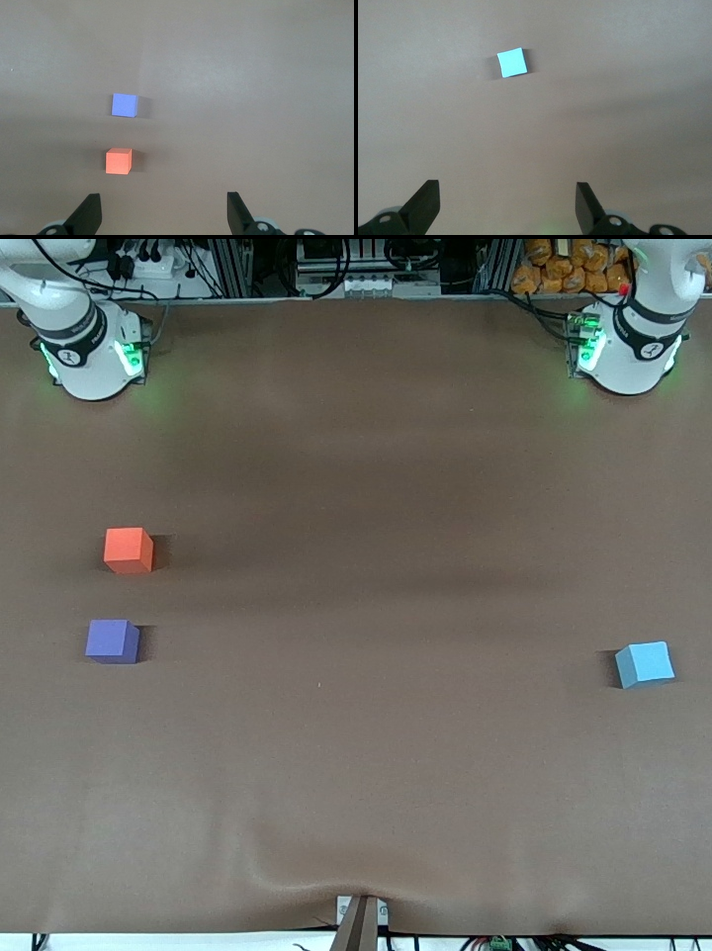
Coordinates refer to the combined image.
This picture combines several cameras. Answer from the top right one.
Euclidean distance to the blue block at pixel (512, 62) from fingertips - 0.422 meters
